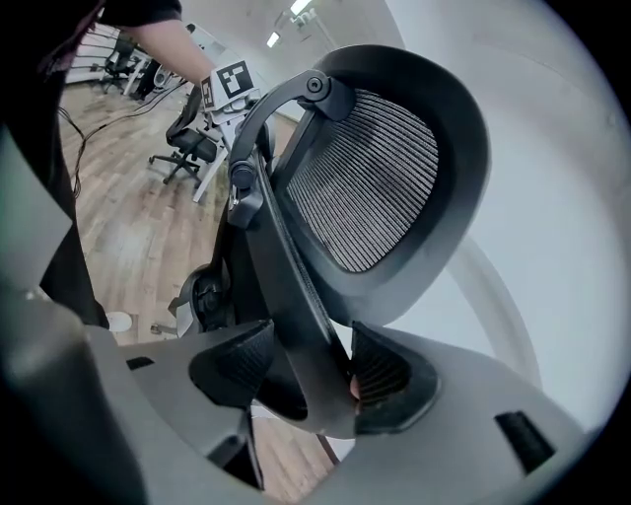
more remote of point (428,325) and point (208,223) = Point (208,223).
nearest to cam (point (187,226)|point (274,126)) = Point (274,126).
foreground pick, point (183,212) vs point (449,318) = Point (449,318).
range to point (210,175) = 47.9in.
